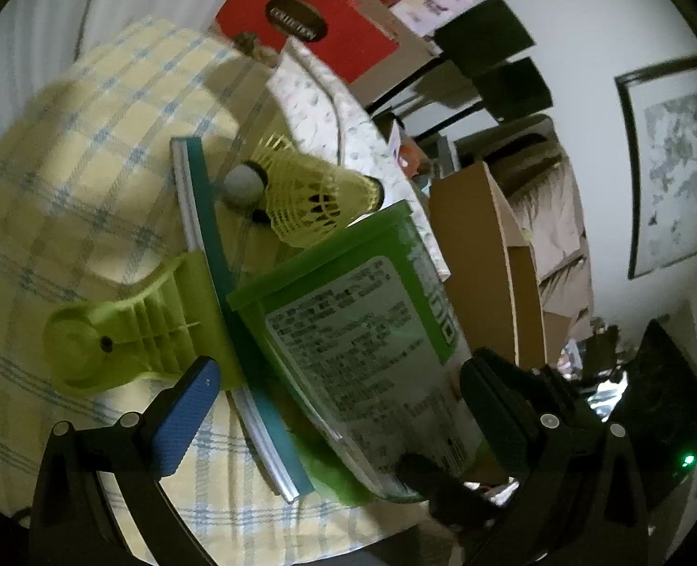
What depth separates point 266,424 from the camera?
136mm

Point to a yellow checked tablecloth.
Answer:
(86, 131)

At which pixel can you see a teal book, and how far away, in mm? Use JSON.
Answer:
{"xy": [202, 219], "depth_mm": 141}

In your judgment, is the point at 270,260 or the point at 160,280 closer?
the point at 160,280

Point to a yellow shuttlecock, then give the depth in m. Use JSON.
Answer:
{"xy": [305, 200], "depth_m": 0.148}

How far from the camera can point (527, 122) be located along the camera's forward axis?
2.662 feet

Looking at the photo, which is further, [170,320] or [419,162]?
[419,162]

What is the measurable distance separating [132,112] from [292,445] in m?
0.224

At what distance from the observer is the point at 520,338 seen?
0.409m

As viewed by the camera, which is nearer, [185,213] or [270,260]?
[185,213]

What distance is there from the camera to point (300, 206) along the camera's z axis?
15.0cm

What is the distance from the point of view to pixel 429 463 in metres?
0.103

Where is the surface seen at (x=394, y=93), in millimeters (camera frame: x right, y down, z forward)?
(138, -541, 685)

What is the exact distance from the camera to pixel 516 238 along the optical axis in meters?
0.428

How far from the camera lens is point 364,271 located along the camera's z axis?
0.322 ft

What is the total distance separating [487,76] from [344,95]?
787 millimetres

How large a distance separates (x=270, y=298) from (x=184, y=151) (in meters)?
0.117

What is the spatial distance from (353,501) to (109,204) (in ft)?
0.793

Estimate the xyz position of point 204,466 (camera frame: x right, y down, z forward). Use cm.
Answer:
(-7.1, 9.3, 10.9)

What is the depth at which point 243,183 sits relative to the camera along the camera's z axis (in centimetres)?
15.1
